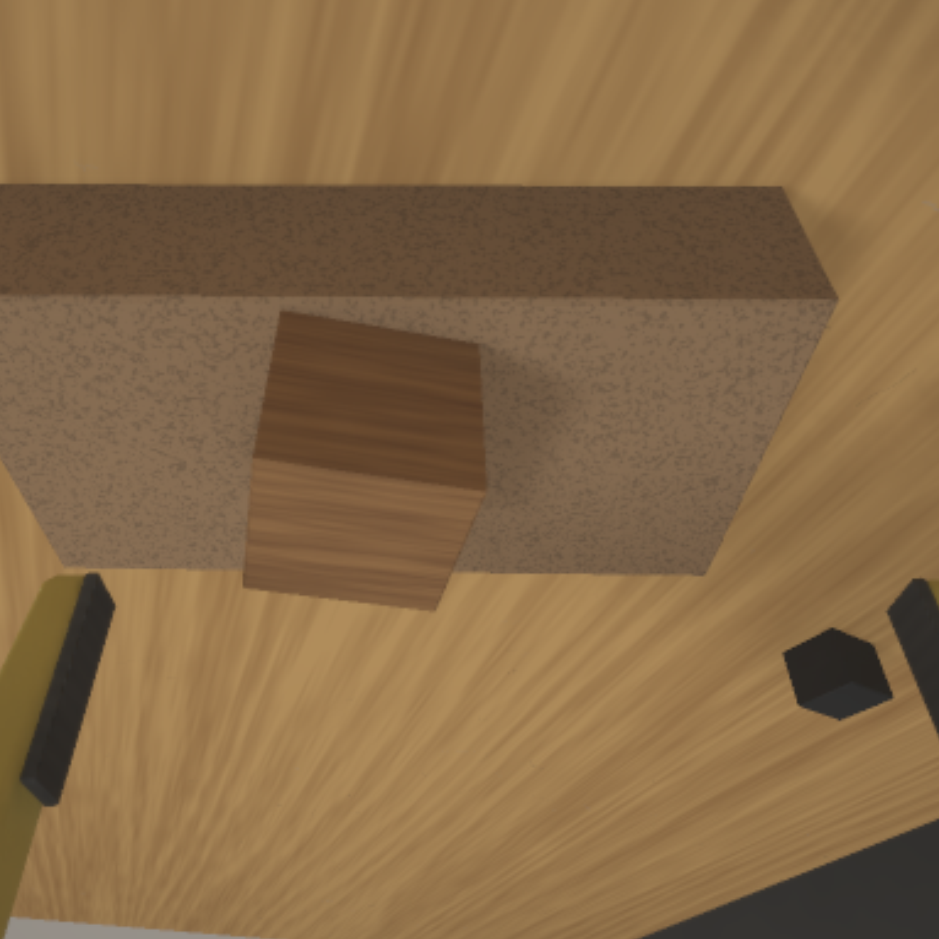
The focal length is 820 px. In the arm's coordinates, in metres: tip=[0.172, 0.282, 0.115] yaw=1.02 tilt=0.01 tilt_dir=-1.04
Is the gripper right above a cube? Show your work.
Cube: at (364, 464)
Spot straight below the gripper: (488, 401)
Gap right in the image ≈ -0.018 m
Gap up in the image ≈ 0.016 m, after correcting for the viewing angle (in raw pixels, the point is below the landing spot)
Image right, in the arm's axes = (cos(yaw), sin(yaw)) = (cos(1.02), sin(1.02)) = (0.523, 0.852)
Image up, in the arm's axes = (-sin(yaw), cos(yaw)) = (-0.852, 0.523)
Move = gap right × image right + gap up × image up = -0.018 × (0.523, 0.852) + 0.016 × (-0.852, 0.523) = (-0.023, -0.007) m
Goal = tip + move = (0.172, 0.282) + (-0.023, -0.007) = (0.149, 0.275) m
Distance to move = √((-0.023)² + (-0.007)²) = 0.024 m
Lined up (within 0.02 m)? 0.024 ≥ 0.02, so no
